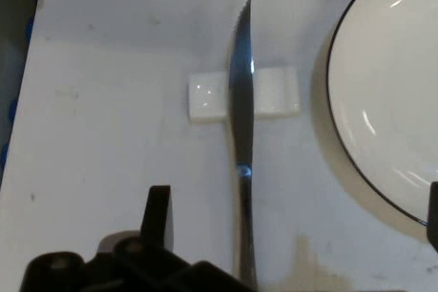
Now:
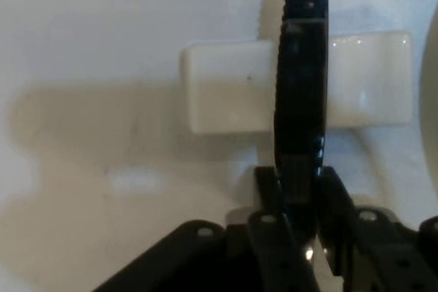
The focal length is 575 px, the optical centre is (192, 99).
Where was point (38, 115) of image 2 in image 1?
[114, 116]
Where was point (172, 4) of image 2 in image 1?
[183, 59]
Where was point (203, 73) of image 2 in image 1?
[195, 88]
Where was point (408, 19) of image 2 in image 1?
[303, 63]
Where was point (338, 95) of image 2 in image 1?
[262, 97]
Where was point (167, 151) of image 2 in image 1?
[179, 133]
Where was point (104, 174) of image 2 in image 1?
[146, 146]
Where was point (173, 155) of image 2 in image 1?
[182, 135]
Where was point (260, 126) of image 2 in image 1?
[223, 113]
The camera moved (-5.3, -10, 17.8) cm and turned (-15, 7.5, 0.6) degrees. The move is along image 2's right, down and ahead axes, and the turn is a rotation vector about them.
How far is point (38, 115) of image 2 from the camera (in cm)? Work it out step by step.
Match in image 1: (114, 116)
Lens distortion: small
Without the rotation = (114, 116) rotated by (15, -7.5, -0.6) degrees = (31, -38)
Shift in y = -38 - 115 = -153 px
Pixels from centre = -38 - 99 = -137 px
Depth = (focal length * move down - pixels from centre * move ahead) / shift = (575 * (-10) - (-137) * 17.8) / (-153) = (-5750 - (-2438.6)) / (-153) = -3311.4 / (-153) = 21.6 cm
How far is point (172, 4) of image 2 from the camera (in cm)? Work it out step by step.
Match in image 1: (183, 59)
Lens distortion: small
Without the rotation = (183, 59) rotated by (15, -7.5, -0.6) degrees = (103, -100)
Shift in y = -100 - 4 = -104 px
Pixels from centre = -100 - 99 = -199 px
Depth = (focal length * move down - pixels from centre * move ahead) / shift = (575 * (-10) - (-199) * 17.8) / (-104) = (-5750 - (-3542.2)) / (-104) = -2207.8 / (-104) = 21.2 cm
